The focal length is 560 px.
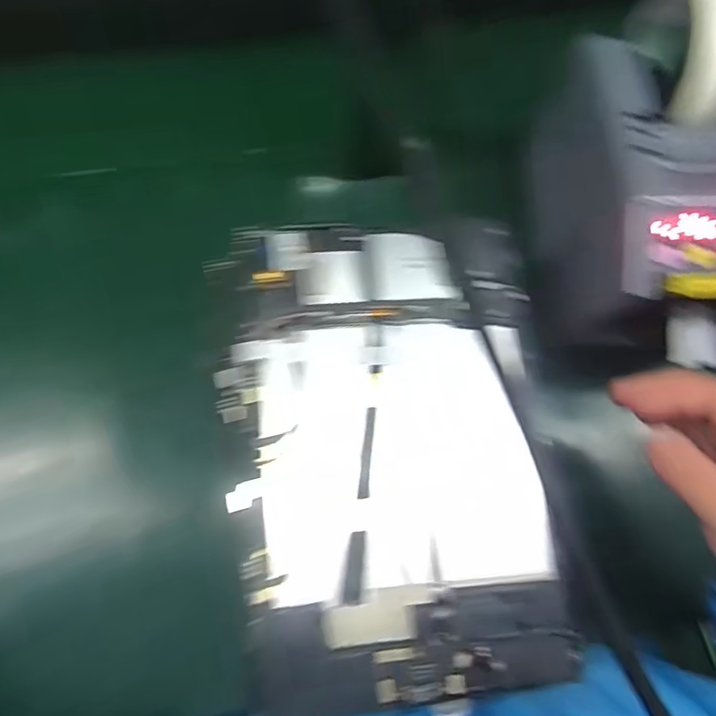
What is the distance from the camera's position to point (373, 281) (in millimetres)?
301

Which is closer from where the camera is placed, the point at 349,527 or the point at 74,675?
the point at 349,527

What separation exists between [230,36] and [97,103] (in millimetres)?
147

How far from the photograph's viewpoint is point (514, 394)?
0.959 ft

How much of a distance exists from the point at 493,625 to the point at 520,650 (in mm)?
15

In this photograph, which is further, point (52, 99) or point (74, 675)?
point (52, 99)

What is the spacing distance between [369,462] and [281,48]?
473mm

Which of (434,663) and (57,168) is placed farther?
(57,168)

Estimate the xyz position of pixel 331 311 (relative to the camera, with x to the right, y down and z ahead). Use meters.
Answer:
(-0.014, -0.024, 0.295)

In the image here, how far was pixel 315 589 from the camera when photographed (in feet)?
0.82

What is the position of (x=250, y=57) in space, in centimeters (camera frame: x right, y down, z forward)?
(-10.6, -29.6, 56.4)

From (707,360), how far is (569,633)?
0.17 metres

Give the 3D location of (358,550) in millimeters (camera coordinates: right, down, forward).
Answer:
(0, 90, 258)

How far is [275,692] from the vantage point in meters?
0.24

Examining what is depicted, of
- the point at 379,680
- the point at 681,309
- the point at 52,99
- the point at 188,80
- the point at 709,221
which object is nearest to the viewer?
the point at 379,680

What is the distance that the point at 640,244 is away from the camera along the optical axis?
280 millimetres

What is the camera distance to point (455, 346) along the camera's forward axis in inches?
11.66

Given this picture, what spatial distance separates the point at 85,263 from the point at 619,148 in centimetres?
45.0

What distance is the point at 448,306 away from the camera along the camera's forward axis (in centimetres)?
30.1

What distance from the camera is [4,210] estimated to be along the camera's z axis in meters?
0.48

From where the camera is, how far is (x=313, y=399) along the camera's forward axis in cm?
28.0

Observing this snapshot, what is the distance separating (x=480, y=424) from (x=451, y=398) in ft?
0.07

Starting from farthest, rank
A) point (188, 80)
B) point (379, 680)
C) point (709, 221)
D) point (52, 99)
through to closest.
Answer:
point (188, 80) > point (52, 99) > point (709, 221) > point (379, 680)
